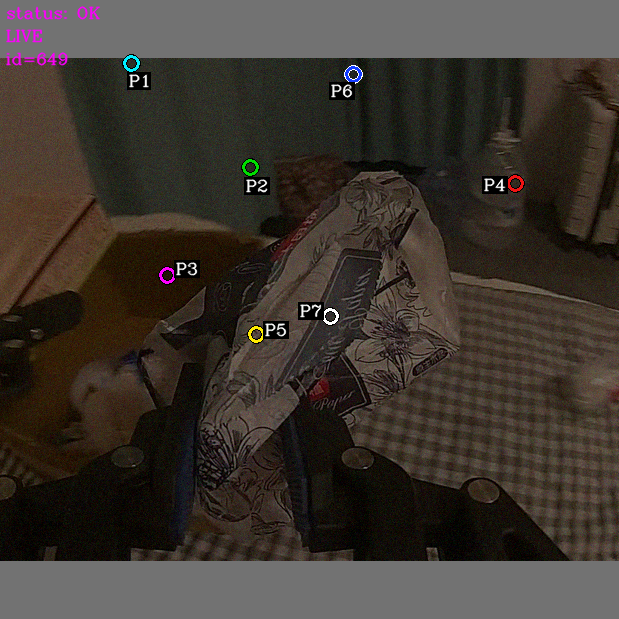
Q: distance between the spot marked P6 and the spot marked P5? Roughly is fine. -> about 204 centimeters
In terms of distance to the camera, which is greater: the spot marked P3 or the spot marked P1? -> the spot marked P1
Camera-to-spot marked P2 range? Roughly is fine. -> about 127 centimeters
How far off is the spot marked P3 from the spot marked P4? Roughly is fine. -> about 138 centimeters
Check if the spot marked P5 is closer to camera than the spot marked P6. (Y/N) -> Y
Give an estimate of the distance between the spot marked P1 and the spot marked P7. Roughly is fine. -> about 87 centimeters
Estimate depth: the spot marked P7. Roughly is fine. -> about 11 centimeters
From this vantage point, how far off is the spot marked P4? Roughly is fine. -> about 138 centimeters
